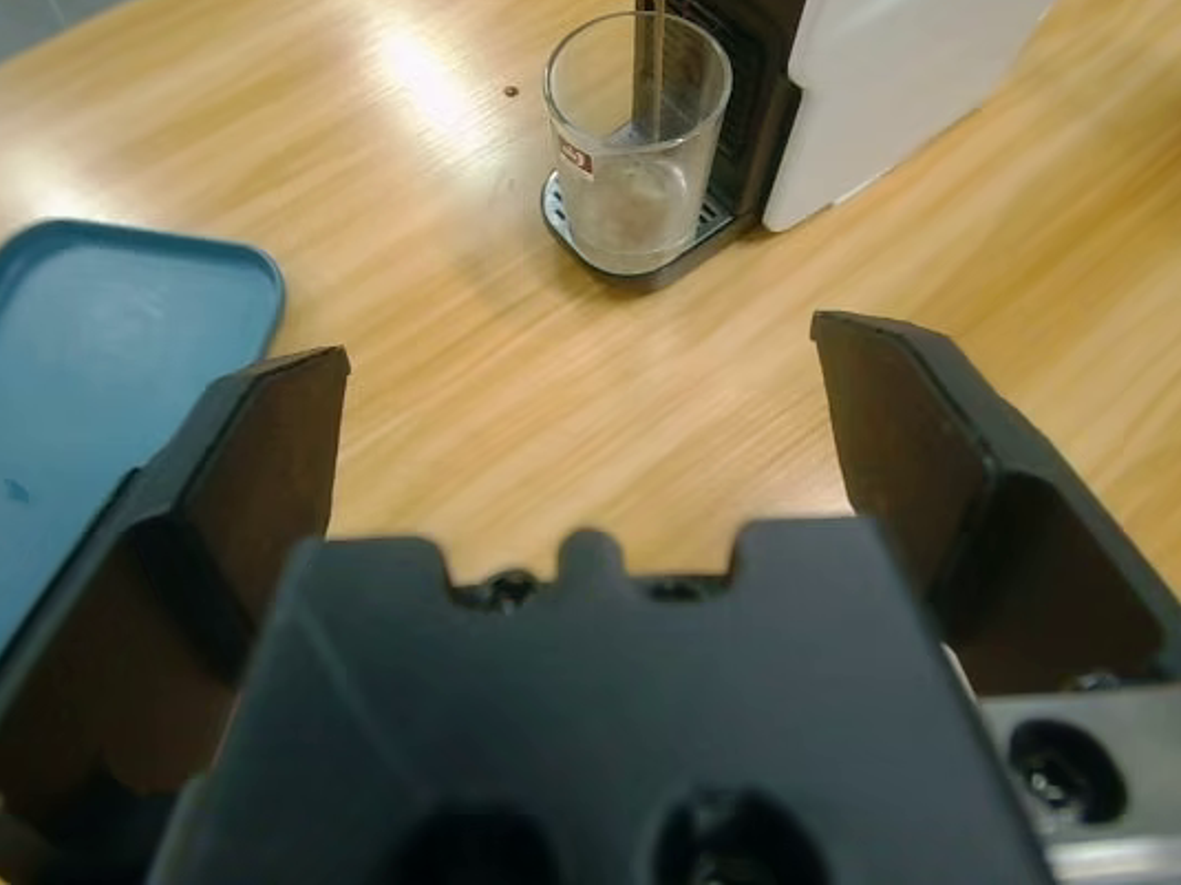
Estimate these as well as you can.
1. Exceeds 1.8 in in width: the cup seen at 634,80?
Yes
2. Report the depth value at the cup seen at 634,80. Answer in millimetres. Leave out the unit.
287
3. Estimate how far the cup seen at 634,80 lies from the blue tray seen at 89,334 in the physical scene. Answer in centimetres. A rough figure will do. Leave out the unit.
30
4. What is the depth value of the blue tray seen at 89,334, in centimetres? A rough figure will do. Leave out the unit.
34
